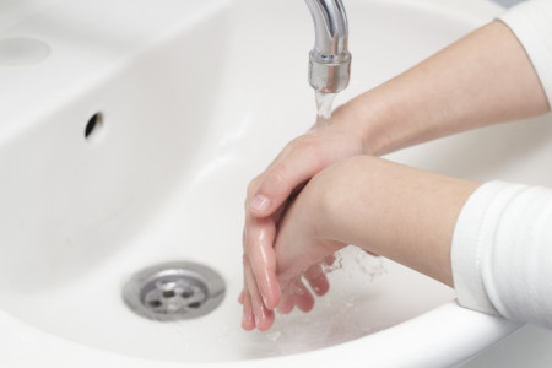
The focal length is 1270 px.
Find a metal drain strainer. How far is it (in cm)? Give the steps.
Position in the image: (174, 291)
Endpoints: (123, 295), (225, 287)
Apparent size = sqrt((225 - 123)^2 + (295 - 287)^2) = 102 px
True size: about 7.7 cm
Depth = focal length * true size / apparent size = 1270 * 7.7 / 102 = 95.9 cm
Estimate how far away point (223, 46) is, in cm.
104.8
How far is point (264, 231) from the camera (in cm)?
83.7
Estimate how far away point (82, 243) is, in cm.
92.8
